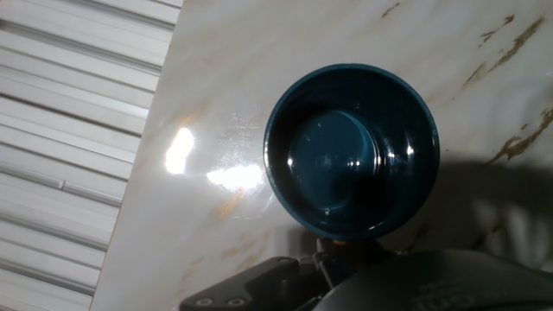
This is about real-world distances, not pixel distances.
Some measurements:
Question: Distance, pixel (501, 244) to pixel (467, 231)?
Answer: 3.5 cm

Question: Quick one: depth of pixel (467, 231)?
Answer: 38.1 cm

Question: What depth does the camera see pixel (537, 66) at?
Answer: 38.8 cm

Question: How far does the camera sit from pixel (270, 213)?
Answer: 38.2 cm

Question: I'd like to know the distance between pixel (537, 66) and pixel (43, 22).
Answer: 49.5 cm

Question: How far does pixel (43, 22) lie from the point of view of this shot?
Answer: 39.5 cm

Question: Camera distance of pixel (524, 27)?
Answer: 39.0 cm

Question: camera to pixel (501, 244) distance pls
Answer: 38.1 cm

